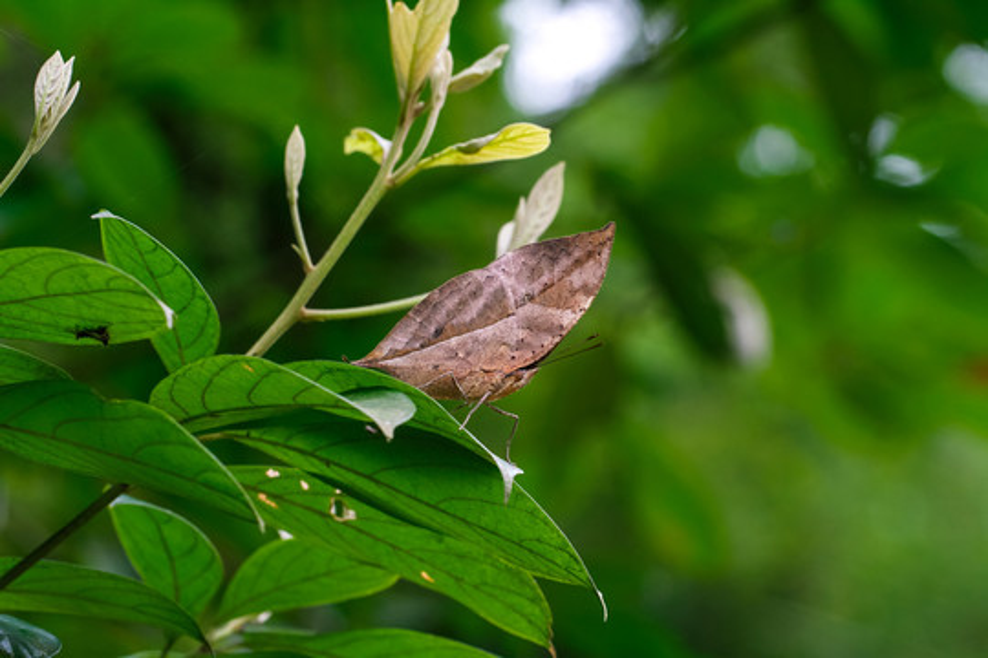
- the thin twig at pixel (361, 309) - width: 0.2cm
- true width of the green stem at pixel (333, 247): 0.3cm
